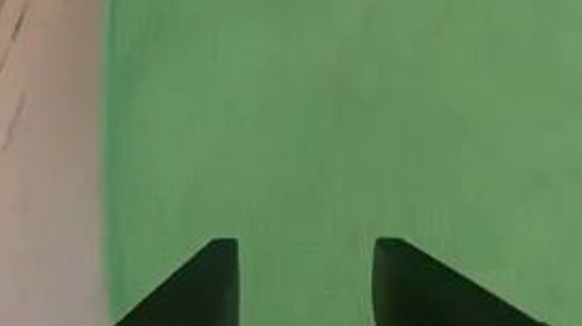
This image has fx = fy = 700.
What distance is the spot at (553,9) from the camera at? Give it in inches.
8.0 in
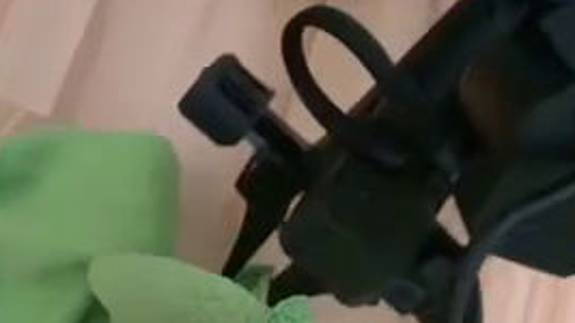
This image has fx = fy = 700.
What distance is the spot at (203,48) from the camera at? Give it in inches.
18.0 in
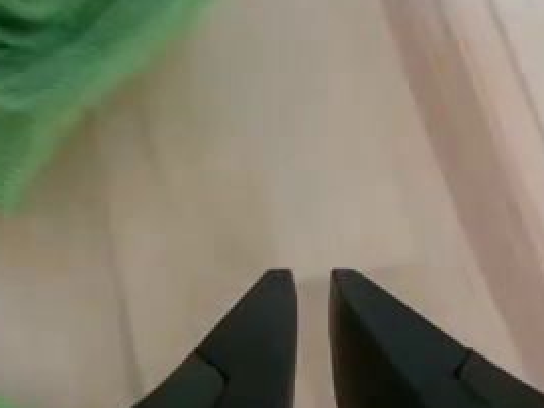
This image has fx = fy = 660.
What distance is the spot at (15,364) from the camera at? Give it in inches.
6.4 in
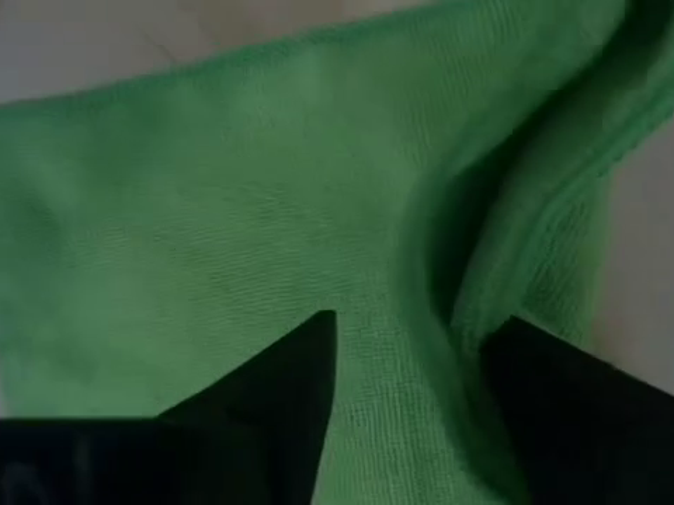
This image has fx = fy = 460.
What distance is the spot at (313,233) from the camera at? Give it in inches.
5.9 in
